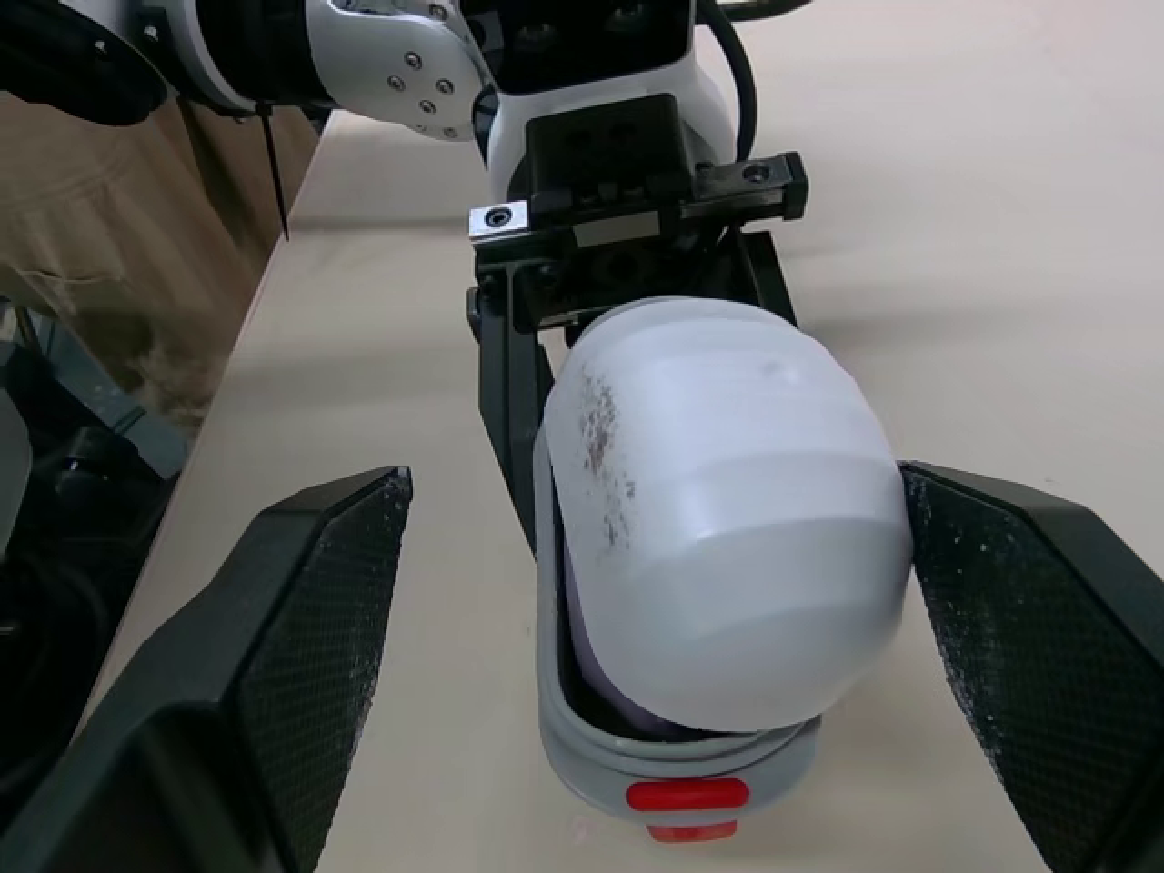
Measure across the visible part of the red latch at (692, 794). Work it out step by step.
Real size ≈ 1.8 cm
Opposite edges: (626, 797), (748, 792)
Size in pixels = sqrt((748 - 626)^2 + (797 - 792)^2) = 122 px
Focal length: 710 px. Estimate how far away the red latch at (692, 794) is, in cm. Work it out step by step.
Depth = focal length * real size / size in pixels = 710 * 1.8 / 122 = 10.5 cm
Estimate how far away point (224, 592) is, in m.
0.064
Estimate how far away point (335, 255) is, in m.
0.325
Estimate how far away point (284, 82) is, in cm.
25.7
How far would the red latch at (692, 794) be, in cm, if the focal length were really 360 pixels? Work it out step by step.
Depth = focal length * real size / size in pixels = 360 * 1.8 / 122 = 5.3 cm
